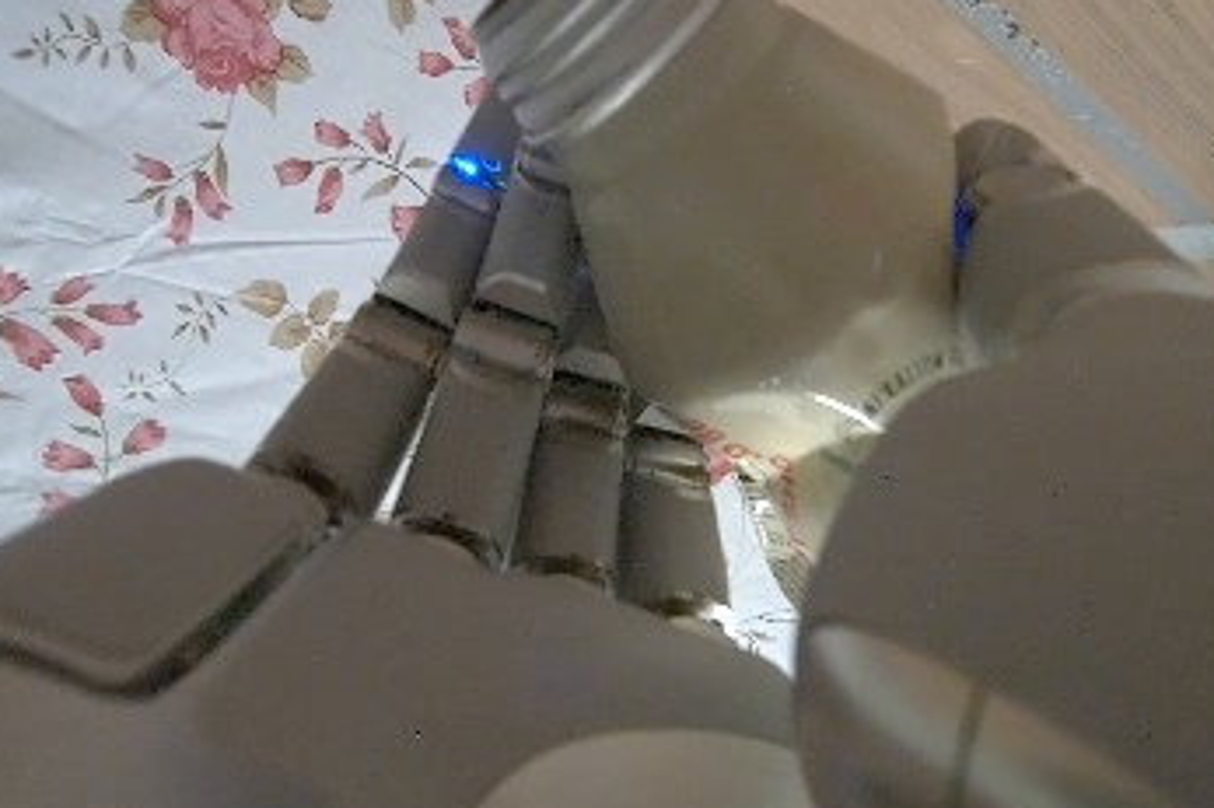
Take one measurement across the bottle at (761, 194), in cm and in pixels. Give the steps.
Actual size: about 5.1 cm
Opposite edges: (606, 310), (915, 80)
Size in the image = sqrt((915 - 606)^2 + (310 - 80)^2) = 385 px
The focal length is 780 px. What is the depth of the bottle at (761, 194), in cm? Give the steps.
Distance = focal length * actual size / size in the image = 780 * 5.1 / 385 = 10.3 cm
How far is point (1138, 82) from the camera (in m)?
0.317
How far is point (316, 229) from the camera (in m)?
0.463
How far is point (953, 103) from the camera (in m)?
0.398
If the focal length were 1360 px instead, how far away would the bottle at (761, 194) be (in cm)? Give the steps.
Distance = focal length * actual size / size in the image = 1360 * 5.1 / 385 = 18.0 cm
